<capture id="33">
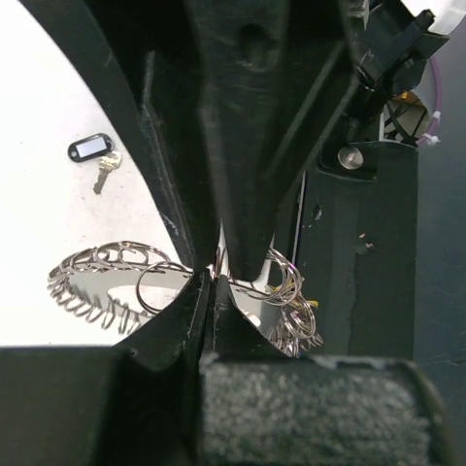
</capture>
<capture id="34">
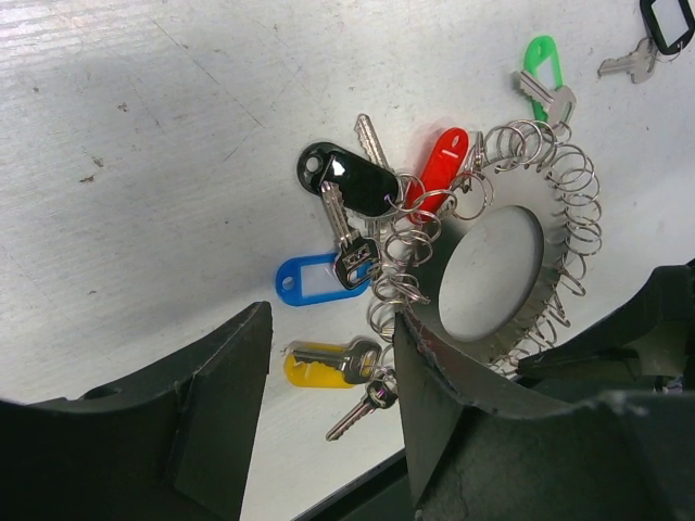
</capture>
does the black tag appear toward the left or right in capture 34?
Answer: Right.
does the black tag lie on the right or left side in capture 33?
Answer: Left.
